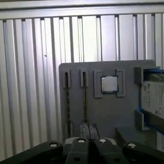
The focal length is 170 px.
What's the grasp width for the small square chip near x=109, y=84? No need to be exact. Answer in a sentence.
In reality, the small square chip near x=109, y=84 is 0.03 m wide.

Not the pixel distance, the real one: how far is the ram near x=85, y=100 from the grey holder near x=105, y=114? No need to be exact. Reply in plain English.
Straight-line distance, the ram near x=85, y=100 to the grey holder near x=105, y=114: 0.05 m.

